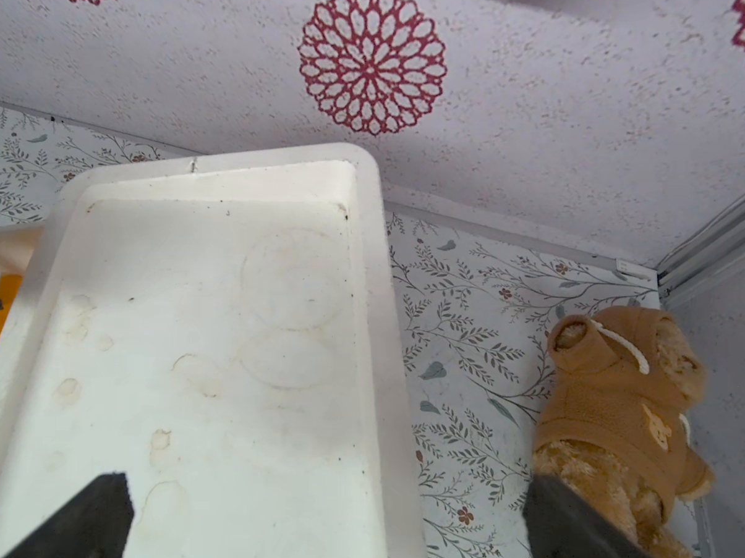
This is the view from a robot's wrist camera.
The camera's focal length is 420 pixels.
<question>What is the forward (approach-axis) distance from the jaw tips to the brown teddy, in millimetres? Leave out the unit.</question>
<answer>195</answer>
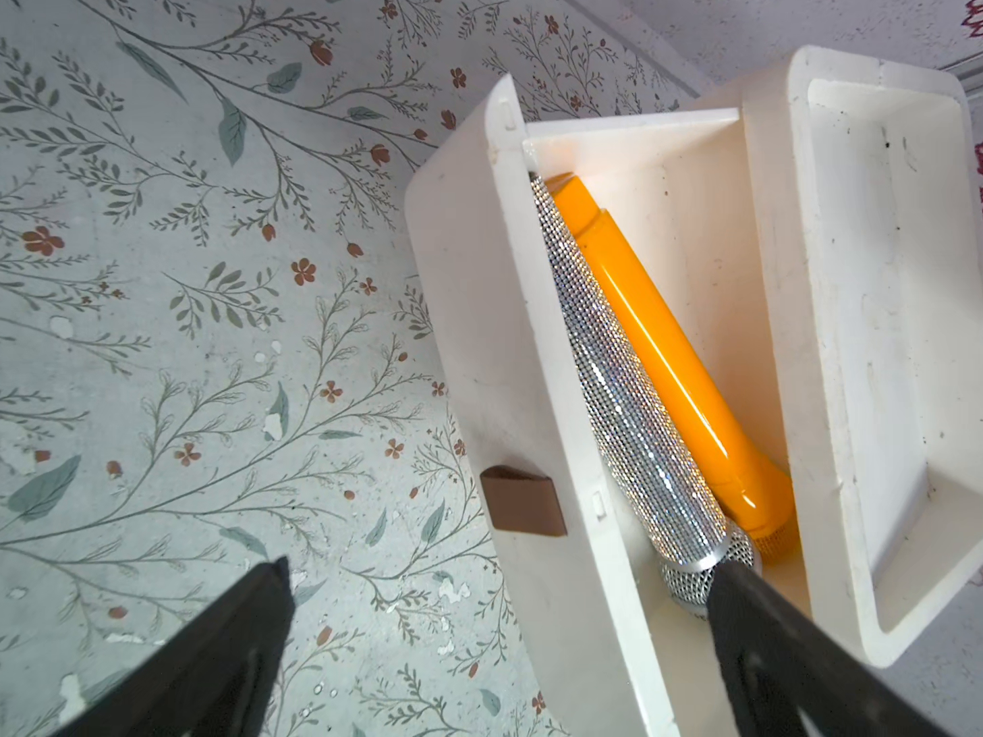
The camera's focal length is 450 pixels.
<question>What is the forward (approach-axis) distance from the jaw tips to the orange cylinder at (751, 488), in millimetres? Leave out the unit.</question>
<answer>115</answer>
